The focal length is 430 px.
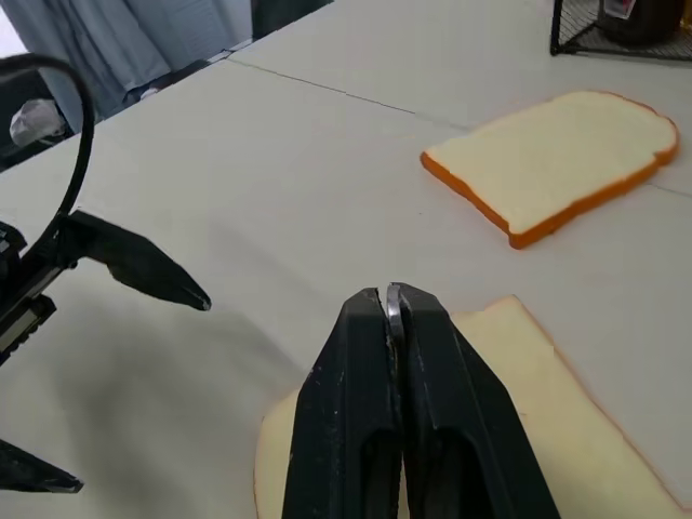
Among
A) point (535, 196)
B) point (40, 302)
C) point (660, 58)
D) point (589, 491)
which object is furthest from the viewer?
point (660, 58)

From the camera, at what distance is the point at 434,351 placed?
71mm

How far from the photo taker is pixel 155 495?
18.6cm

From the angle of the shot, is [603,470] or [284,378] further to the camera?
[284,378]

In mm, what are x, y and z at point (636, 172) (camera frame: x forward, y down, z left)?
(245, -52, -172)

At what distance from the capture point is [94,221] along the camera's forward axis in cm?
19.6

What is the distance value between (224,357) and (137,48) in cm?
111.0

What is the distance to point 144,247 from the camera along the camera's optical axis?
0.624 ft

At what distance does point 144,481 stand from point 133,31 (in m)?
1.168

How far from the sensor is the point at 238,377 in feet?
0.723

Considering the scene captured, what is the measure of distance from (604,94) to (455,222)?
15.6 cm

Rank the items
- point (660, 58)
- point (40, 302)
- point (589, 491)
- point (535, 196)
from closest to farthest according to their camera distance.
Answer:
point (589, 491), point (40, 302), point (535, 196), point (660, 58)

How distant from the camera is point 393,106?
1.281 feet

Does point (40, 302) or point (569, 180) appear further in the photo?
point (569, 180)

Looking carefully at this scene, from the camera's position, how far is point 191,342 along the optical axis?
0.802ft

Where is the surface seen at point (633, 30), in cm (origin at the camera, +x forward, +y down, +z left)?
(35.2, -19.4, -24.4)

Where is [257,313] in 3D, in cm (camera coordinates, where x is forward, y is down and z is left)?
(24.9, 3.0, 4.8)

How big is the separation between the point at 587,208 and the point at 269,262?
0.194 metres

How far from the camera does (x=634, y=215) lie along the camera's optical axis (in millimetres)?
237

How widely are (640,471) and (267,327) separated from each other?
176mm

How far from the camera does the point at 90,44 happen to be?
102.8 centimetres

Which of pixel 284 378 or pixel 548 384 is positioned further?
pixel 284 378

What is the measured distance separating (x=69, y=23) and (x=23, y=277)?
1114mm
